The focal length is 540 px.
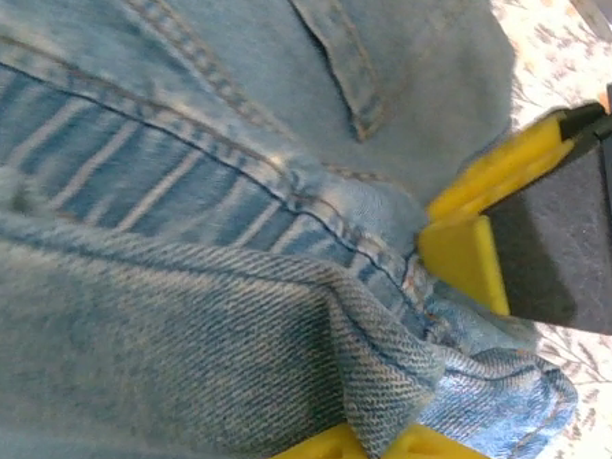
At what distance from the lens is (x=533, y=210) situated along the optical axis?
15.5 centimetres

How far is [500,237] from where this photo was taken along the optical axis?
0.161 metres

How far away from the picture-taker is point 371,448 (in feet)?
0.254

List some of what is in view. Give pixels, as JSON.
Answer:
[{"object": "denim", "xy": [195, 199]}]

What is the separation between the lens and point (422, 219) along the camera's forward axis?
0.198 meters

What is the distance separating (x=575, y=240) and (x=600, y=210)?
1.1 centimetres

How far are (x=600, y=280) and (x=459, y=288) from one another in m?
0.046

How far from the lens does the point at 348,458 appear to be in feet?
0.250

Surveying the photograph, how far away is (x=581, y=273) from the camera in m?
0.155

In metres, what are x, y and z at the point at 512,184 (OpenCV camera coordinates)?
(0.066, -0.014, 0.165)

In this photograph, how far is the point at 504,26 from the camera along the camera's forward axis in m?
0.380

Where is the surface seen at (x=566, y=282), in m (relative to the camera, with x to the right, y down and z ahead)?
(0.081, 0.017, 0.158)

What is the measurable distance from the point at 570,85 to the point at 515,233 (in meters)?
0.297

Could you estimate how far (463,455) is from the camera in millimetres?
74
